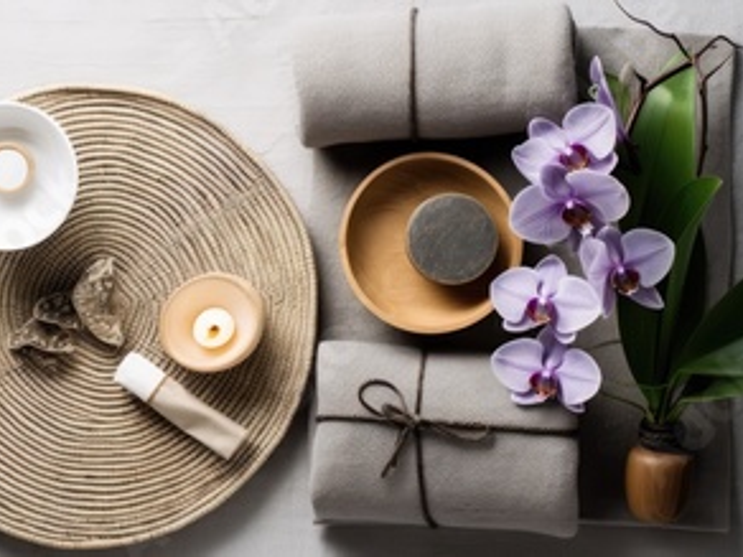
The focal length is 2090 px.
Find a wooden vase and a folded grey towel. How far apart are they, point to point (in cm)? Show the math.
Wooden vase: pixel (657, 474), depth ≈ 166.1 cm
Folded grey towel: pixel (444, 446), depth ≈ 168.1 cm
Offset across the image ≈ 16.9 cm
Depth offset = 168.1 - 166.1 = 2.0 cm
Distance = √(offset across the image² + depth offset²) = √(16.9² + 2.0²) = 17.0 cm
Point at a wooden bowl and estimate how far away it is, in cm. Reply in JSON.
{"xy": [390, 242], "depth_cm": 173.9}
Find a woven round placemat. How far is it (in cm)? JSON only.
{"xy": [75, 403], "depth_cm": 176.4}
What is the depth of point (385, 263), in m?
1.739
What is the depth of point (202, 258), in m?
1.769
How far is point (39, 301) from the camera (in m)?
1.767
